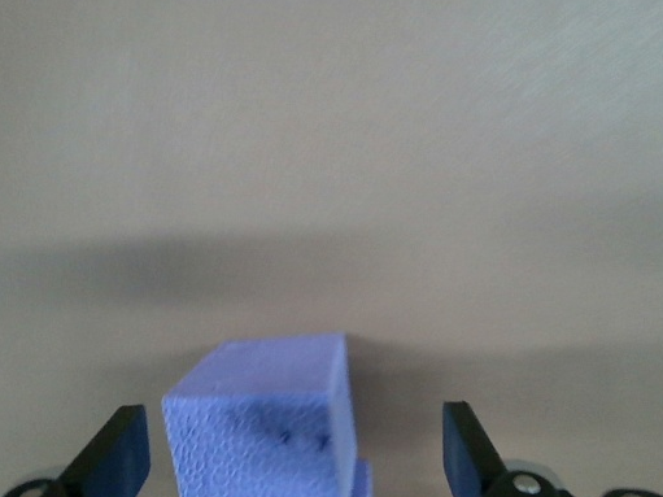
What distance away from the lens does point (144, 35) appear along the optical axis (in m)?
0.21

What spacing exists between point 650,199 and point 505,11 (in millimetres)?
96

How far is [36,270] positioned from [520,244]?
0.22m

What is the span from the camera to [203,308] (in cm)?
23.1

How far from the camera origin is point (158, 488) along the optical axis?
0.25m

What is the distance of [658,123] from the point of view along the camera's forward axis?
0.20 metres

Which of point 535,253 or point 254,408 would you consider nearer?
point 254,408

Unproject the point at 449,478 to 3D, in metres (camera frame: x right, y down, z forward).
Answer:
(0.034, 0.065, 0.145)

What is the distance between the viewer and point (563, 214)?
20.7 centimetres

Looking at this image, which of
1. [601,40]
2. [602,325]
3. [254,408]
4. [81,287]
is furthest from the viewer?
[81,287]

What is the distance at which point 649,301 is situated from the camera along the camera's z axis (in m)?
0.21

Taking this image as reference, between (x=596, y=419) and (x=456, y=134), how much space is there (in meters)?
0.14

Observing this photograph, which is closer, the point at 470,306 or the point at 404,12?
the point at 404,12

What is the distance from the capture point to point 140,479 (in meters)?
0.15

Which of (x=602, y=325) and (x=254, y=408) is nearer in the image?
(x=254, y=408)

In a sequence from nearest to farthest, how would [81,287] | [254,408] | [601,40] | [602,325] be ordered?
[254,408] → [601,40] → [602,325] → [81,287]

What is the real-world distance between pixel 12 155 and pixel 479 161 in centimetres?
20.8

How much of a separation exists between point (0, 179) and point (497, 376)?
0.24 meters

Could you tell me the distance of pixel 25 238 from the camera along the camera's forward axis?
0.23 m

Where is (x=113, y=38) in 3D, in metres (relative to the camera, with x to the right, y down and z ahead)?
(-0.095, -0.091, 0.213)

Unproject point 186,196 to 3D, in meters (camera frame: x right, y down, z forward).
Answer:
(-0.065, -0.023, 0.222)

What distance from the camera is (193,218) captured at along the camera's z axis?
0.22 meters

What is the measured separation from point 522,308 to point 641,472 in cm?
9.1
